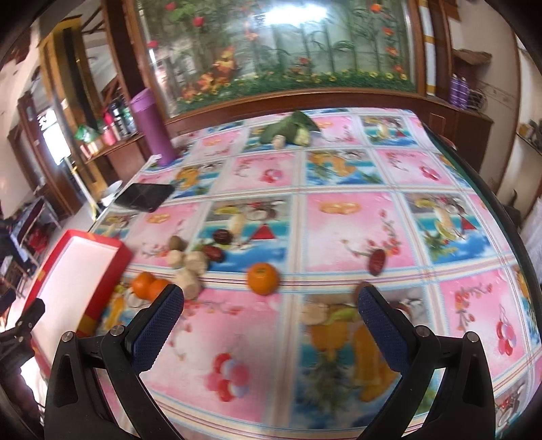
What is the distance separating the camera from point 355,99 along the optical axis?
3.187 feet

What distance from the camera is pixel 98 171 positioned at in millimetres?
1542

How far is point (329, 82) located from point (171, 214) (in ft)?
3.93

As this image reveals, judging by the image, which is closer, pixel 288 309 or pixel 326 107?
pixel 288 309

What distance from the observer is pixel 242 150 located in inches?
17.91

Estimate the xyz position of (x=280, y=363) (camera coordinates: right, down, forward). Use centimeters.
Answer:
(0.9, 11.4, 14.5)

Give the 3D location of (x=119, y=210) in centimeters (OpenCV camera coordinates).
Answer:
(-34.1, -3.6, 38.3)

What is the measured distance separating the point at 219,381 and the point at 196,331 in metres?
0.06

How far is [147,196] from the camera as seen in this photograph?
37.2 cm

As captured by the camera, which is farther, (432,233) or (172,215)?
(172,215)

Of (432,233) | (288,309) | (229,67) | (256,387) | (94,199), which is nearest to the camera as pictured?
(256,387)

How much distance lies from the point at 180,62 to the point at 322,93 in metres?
0.98

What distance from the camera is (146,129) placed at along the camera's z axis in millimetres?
429

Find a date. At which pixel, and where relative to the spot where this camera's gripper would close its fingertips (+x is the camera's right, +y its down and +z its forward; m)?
[377, 261], offset (0.103, -0.002, 0.051)

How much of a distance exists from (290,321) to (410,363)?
133 mm

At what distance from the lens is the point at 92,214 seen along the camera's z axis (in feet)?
7.11

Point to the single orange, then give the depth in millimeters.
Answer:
(263, 278), 182 millimeters

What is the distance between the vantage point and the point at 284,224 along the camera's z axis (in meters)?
0.26

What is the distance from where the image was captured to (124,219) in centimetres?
35.5

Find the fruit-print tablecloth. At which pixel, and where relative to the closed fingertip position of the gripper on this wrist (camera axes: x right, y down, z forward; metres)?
(339,338), offset (0.058, 0.059, 0.021)
